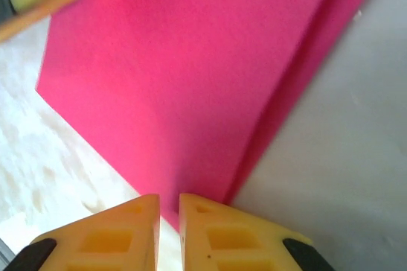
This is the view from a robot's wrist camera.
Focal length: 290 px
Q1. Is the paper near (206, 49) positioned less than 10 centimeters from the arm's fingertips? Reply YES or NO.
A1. YES

